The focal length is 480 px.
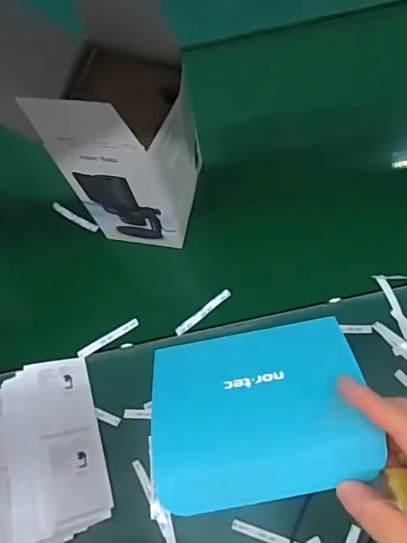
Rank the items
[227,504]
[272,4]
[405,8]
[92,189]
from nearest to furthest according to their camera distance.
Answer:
[227,504]
[92,189]
[405,8]
[272,4]

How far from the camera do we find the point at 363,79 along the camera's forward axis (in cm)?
77.4

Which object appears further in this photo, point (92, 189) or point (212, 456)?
point (92, 189)

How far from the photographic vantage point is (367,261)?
2.645 ft

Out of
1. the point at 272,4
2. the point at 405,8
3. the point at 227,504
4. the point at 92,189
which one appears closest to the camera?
the point at 227,504

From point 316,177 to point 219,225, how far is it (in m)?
0.186

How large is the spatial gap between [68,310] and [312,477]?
1.904 feet

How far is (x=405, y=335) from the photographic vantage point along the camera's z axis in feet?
1.954

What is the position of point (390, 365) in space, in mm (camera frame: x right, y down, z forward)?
(229, 115, 590)

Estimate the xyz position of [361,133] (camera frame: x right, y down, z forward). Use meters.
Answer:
(0.263, -0.231, 0.790)

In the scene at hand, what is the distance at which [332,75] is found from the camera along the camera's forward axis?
78.9cm

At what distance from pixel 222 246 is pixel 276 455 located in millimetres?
547

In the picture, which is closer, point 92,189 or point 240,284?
point 92,189

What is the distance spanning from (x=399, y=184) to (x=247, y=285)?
11.87 inches

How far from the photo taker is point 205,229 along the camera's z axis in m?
0.835

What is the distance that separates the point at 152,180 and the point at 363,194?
0.417m

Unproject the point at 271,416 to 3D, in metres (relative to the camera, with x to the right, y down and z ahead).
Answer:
(0.047, 0.099, 0.334)

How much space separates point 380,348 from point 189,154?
34.2 centimetres

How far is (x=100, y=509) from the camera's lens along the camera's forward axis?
0.562 metres

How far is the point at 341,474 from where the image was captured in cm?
30.1

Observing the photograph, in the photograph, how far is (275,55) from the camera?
798 mm

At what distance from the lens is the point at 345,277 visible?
818 millimetres

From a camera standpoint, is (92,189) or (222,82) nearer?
(92,189)
